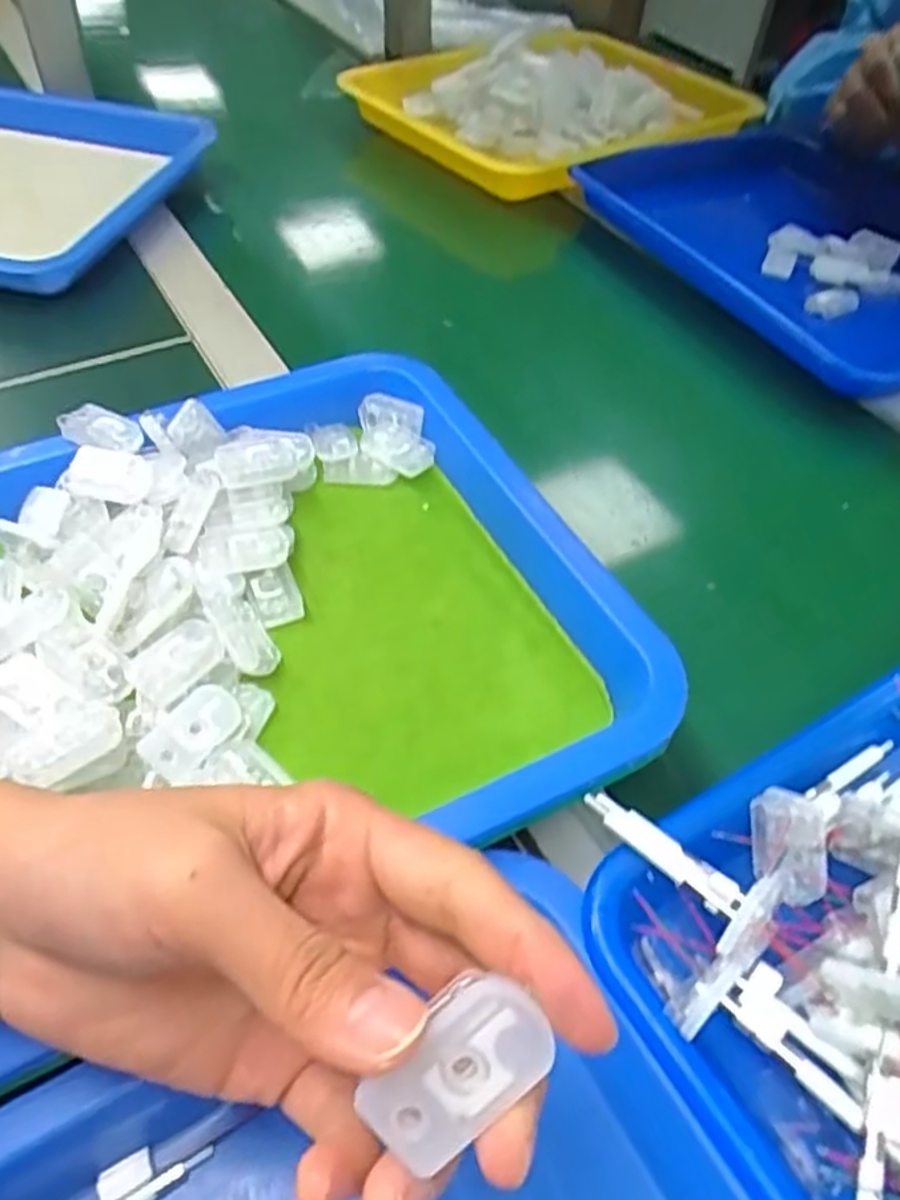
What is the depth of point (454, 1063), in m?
0.148
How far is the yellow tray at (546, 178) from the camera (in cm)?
77.0
